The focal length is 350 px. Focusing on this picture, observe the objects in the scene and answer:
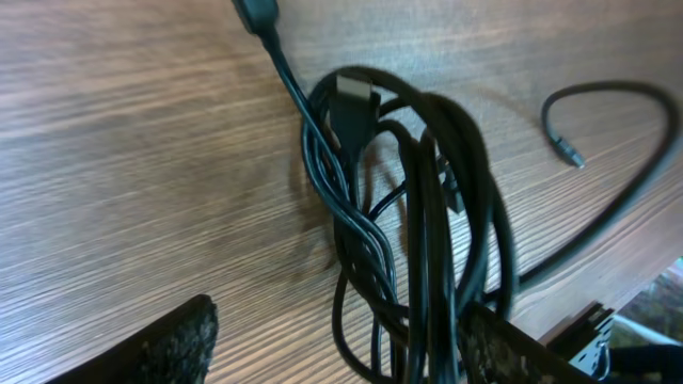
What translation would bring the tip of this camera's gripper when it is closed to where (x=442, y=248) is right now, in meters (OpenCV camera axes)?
(0.029, -0.018, 0.003)

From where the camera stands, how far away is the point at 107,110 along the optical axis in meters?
0.133

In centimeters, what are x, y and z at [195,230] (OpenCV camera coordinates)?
(-6.9, 1.8, 16.4)

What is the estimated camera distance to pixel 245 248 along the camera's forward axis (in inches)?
7.04

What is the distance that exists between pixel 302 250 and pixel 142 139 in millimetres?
98

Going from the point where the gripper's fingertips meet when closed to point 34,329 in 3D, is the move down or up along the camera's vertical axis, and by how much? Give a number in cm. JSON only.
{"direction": "down", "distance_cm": 2.2}

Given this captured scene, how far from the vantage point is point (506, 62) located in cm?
24.0

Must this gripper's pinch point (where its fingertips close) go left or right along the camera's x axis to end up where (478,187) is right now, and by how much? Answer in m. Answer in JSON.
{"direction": "right", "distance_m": 0.043}

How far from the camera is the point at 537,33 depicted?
24.9 cm

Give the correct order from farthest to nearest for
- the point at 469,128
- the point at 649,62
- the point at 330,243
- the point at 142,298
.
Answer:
the point at 649,62
the point at 330,243
the point at 142,298
the point at 469,128

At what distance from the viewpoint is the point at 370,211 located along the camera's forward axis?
0.696 ft

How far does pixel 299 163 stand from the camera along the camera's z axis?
7.14 inches

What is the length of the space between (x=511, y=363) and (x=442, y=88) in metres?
0.179

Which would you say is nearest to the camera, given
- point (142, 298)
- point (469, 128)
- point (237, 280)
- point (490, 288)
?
point (469, 128)

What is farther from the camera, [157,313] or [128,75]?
[157,313]

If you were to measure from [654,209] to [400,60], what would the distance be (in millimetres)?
493

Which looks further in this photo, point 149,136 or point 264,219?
point 264,219

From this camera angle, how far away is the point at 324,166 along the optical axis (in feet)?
0.592

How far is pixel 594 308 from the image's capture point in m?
0.452

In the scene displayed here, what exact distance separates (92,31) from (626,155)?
1.577 ft

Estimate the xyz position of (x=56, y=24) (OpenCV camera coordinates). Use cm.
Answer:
(-10.0, -5.9, 12.0)

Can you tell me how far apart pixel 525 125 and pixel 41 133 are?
0.295 m

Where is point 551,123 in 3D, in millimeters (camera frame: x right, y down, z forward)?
(175, -59, 288)

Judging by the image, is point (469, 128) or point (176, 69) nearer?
point (469, 128)

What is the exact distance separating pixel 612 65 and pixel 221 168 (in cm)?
35.5

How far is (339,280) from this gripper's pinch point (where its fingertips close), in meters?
0.119

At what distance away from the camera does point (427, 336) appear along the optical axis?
99mm
